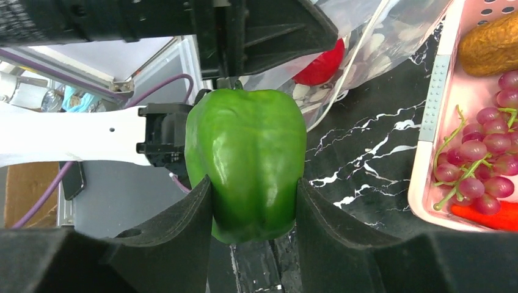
Of the two, the glossy green pepper near (245, 128) and the pink basket near (465, 91), the one nearest the camera is the glossy green pepper.
The real-world width of the glossy green pepper near (245, 128) is close to 66 millimetres.
Measured point to point, the glossy green pepper near (245, 128) and the carrot near (502, 221) are 246 millimetres apart.
The z-distance from the camera to the carrot near (502, 221) is 225 millimetres.
